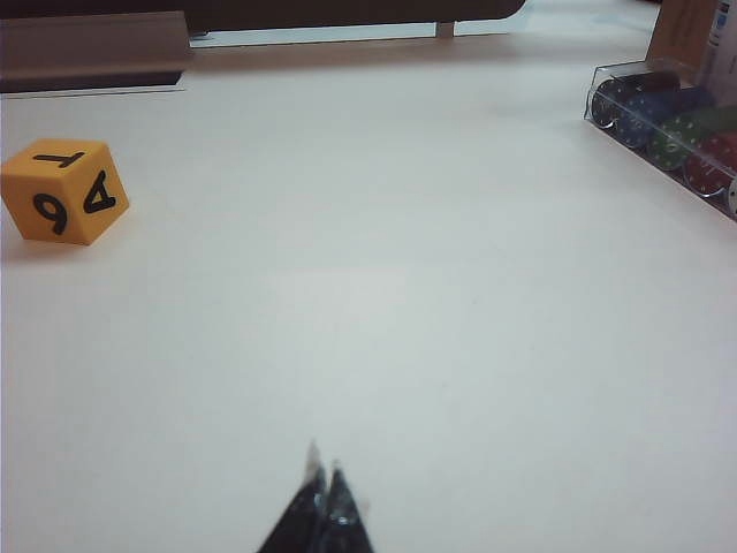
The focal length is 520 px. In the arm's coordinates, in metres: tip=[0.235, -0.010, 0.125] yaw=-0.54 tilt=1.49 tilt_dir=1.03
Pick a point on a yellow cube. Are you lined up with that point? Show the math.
Yellow cube: pixel (62, 189)
Where the gripper would land if it went straight down: below the image
Gap right in the image ≈ -0.188 m
Gap up in the image ≈ 0.231 m
Image right, in the arm's axes = (cos(yaw), sin(yaw)) = (cos(-0.54), sin(-0.54)) = (0.858, -0.514)
Image up, in the arm's axes = (-sin(yaw), cos(yaw)) = (0.514, 0.858)
Move = gap right × image right + gap up × image up = -0.188 × (0.858, -0.514) + 0.231 × (0.514, 0.858) = (-0.043, 0.295) m
New position = tip + move = (0.235, -0.010) + (-0.043, 0.295) = (0.192, 0.285) m
Length of the move = √((-0.043)² + 0.295²) = 0.298 m
Lined up (within 0.02 m)? 0.298 ≥ 0.02, so no
